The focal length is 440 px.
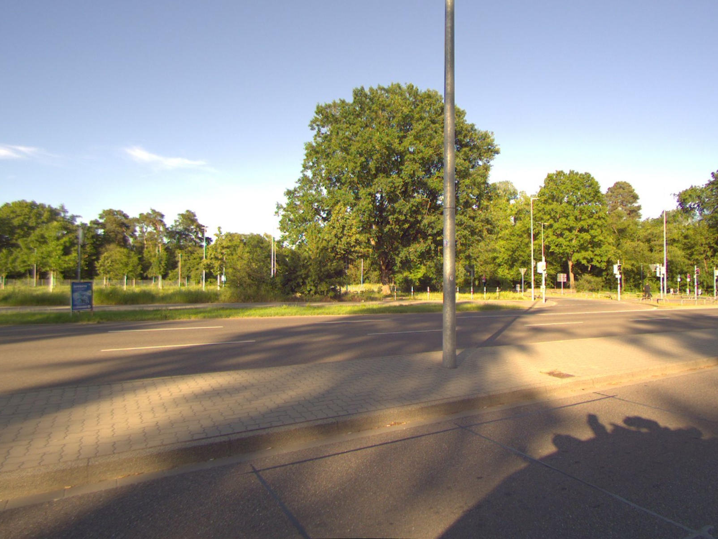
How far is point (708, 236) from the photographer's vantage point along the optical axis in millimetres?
71771

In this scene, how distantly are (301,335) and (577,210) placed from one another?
77.5 meters

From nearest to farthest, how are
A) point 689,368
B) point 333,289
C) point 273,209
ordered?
point 689,368 → point 333,289 → point 273,209

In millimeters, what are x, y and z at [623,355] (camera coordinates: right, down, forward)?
(4492, 1406, 7417)

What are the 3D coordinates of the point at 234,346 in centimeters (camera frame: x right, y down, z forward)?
(-237, 142, 845)

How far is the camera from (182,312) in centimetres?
1589

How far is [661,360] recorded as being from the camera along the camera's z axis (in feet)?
23.6

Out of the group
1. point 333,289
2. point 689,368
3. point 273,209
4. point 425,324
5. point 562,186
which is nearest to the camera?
point 689,368

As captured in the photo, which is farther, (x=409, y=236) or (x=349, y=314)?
(x=409, y=236)

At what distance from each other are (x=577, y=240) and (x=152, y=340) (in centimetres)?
7744

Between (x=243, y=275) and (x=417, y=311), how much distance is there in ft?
40.5

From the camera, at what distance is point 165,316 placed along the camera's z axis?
15228 millimetres

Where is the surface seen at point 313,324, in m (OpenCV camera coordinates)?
(-1.26, 1.49, 12.33)

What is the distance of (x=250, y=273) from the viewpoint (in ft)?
88.5

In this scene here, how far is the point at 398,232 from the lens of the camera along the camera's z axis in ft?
160

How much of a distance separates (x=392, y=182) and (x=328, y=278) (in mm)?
13147

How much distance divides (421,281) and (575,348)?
153ft

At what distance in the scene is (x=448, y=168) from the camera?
21.6 feet

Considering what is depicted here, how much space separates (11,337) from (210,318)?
5.45 meters

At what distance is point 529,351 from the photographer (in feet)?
24.7

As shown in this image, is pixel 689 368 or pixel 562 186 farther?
pixel 562 186

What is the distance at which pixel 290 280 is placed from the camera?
1078 inches

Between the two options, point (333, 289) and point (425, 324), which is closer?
point (425, 324)
